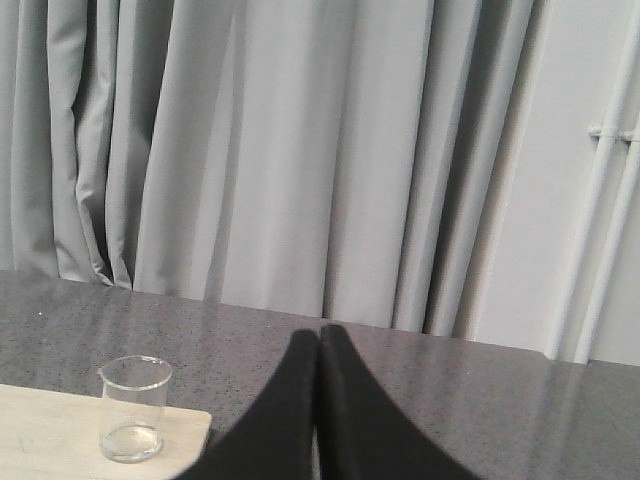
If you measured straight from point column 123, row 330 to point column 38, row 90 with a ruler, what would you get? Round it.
About 36 centimetres.
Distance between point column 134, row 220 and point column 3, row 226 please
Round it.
About 19 centimetres.
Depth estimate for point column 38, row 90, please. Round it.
About 69 centimetres.
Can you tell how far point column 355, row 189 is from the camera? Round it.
About 76 centimetres.
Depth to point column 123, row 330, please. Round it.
About 61 centimetres.
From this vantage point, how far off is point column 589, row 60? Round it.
About 70 centimetres.
